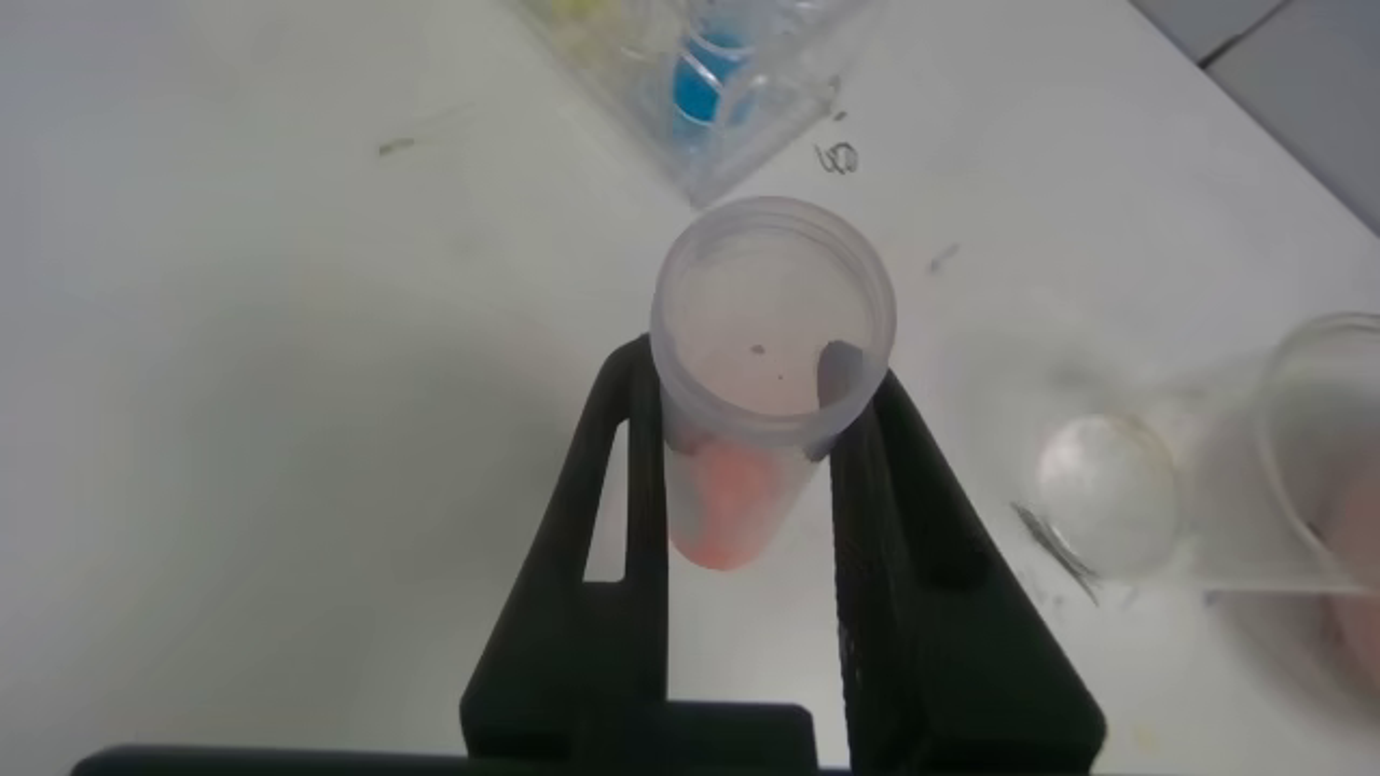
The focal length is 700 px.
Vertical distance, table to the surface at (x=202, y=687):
0.0 in
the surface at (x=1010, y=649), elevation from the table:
7.5 in
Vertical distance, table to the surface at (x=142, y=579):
0.0 in
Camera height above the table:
10.3 in
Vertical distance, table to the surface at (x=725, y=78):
2.2 in
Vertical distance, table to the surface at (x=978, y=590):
7.3 in
